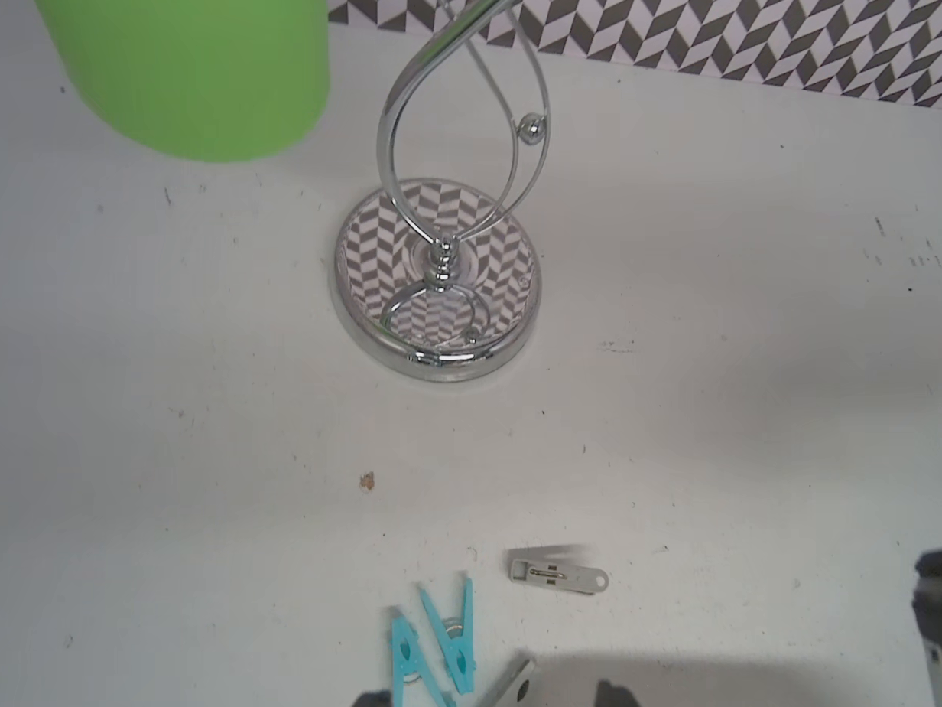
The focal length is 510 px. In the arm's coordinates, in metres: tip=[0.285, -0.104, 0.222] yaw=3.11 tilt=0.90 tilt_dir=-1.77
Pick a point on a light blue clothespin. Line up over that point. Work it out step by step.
Light blue clothespin: pixel (457, 646)
Where the gripper would land: (380, 656)
Error right in the picture ≈ 0.042 m
Error up in the picture ≈ 0.004 m
Picture right, in the arm's axes = (cos(yaw), sin(yaw)) = (cos(3.11), sin(3.11)) = (-1.000, 0.032)
Picture up, in the arm's axes = (-sin(yaw), cos(yaw)) = (-0.032, -1.000)
Move = error right · picture right + error up · picture up = 0.042 · (-1.000, 0.032) + 0.004 · (-0.032, -1.000) = (-0.042, -0.003) m
New position = tip + move = (0.285, -0.104) + (-0.042, -0.003) = (0.243, -0.107) m
Length of the move = √((-0.042)² + (-0.003)²) = 0.042 m
Lined up before the move (within 0.02 m)? 0.042 ≥ 0.02, so no
